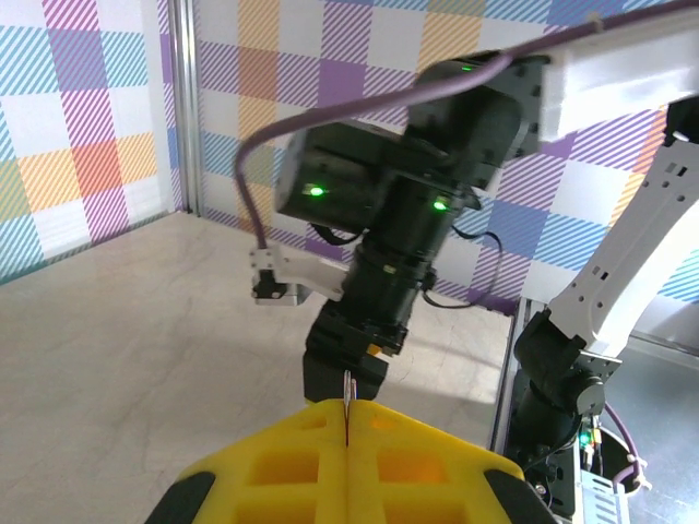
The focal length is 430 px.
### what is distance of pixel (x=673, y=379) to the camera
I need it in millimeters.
612 mm

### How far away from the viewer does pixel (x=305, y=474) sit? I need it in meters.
0.073 m

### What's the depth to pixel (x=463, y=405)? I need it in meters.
0.524 m

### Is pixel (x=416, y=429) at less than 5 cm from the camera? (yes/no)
no

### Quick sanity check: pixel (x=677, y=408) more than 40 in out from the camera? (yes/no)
no

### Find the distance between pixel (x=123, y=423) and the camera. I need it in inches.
17.6 in

